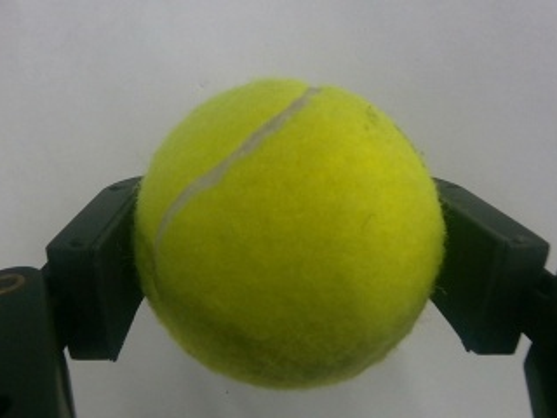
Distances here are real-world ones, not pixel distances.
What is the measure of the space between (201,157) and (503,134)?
15.3 cm

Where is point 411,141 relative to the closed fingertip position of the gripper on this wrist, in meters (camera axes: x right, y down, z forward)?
(0.058, -0.036, 0.059)

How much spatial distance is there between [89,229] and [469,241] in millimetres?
81

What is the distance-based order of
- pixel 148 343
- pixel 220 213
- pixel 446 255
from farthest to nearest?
pixel 148 343 > pixel 446 255 > pixel 220 213

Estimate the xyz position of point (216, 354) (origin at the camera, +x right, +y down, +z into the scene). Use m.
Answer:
(-0.012, 0.029, 0.074)

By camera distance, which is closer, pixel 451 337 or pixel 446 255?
pixel 446 255

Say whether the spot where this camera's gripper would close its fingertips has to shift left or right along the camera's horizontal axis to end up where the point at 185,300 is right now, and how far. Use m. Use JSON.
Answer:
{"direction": "left", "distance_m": 0.019}

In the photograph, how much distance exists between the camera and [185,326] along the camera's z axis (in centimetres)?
7.4

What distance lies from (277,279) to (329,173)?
0.021 m

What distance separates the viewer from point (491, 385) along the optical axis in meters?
0.167

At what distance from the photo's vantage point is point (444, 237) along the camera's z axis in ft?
0.306

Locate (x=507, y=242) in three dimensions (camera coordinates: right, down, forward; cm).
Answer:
(4.4, 0.6, 7.5)

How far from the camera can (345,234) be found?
0.224 feet

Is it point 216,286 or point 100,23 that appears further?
point 100,23

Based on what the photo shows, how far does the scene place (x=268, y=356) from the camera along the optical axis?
71 millimetres

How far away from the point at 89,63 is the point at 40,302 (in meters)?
0.147

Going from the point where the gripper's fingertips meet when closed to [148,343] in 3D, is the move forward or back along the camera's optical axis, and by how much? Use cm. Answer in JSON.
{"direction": "forward", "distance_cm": 5.5}

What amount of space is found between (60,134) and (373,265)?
0.163m

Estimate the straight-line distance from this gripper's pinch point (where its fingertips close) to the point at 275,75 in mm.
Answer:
89

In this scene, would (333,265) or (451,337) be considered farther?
(451,337)

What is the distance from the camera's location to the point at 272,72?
0.565 feet

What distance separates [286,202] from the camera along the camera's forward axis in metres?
0.067

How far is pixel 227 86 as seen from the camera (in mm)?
172

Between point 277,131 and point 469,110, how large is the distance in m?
0.135

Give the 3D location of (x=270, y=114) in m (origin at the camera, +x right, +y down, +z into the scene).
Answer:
(-0.002, -0.018, 0.073)

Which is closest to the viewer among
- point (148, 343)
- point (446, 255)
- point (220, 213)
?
point (220, 213)

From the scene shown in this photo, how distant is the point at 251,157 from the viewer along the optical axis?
0.069 meters
